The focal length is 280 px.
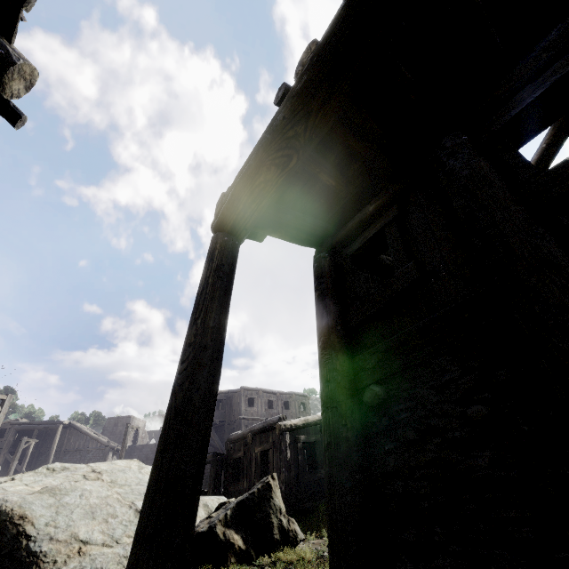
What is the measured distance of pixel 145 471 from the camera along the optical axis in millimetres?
8273

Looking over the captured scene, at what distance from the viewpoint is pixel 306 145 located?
10.1ft

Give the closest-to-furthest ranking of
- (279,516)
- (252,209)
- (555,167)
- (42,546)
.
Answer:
(555,167), (252,209), (42,546), (279,516)

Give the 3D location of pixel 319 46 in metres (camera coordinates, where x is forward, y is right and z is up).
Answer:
(2.58, 0.32, 2.16)

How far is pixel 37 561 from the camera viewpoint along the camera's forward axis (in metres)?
4.71

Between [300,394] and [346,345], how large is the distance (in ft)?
101

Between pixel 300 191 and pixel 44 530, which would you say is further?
pixel 44 530

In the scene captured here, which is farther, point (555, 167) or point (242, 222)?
point (242, 222)

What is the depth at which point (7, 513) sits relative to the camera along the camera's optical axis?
4.96 m

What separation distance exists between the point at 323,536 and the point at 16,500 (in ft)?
23.2

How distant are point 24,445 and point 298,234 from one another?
33.2m

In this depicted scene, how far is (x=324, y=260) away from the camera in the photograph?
505 cm

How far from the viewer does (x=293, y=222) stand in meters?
4.84

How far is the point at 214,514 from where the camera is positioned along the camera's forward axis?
20.8 feet

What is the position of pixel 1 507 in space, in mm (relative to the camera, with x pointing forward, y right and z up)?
(4992, -4969, -3908)

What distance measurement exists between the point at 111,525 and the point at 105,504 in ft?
1.69

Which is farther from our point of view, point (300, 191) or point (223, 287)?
point (300, 191)

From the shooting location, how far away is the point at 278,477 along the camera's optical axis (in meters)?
10.3

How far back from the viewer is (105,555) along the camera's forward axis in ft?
17.2

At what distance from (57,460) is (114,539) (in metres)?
39.0

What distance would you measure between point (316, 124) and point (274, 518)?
7.73 meters

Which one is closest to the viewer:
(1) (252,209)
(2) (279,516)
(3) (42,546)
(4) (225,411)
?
(1) (252,209)

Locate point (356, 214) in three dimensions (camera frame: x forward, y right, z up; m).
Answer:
(5.15, 1.30, 1.26)
